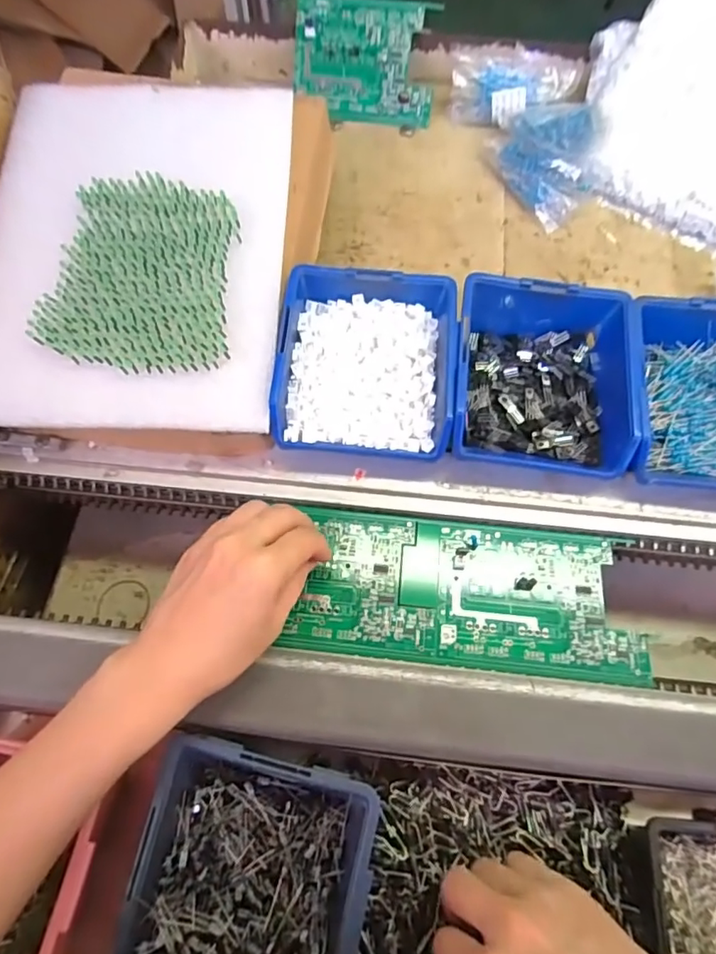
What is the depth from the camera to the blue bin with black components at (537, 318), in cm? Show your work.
Edge pixels: (548, 280), (549, 468)
Real size across the view ≈ 13.1 cm
Size in the image = √((549 - 548)² + (468 - 280)²) = 188 px
Focal length ≈ 540 px
Distance from the camera = focal length · real size / size in the image = 540 · 13.1 / 188 = 37.6 cm
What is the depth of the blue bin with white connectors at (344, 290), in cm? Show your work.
Edge pixels: (362, 269), (362, 453)
Real size across the view ≈ 13.0 cm
Size in the image = 453 - 269 = 184 px
Distance from the camera = focal length · real size / size in the image = 540 · 13.0 / 184 = 38.2 cm
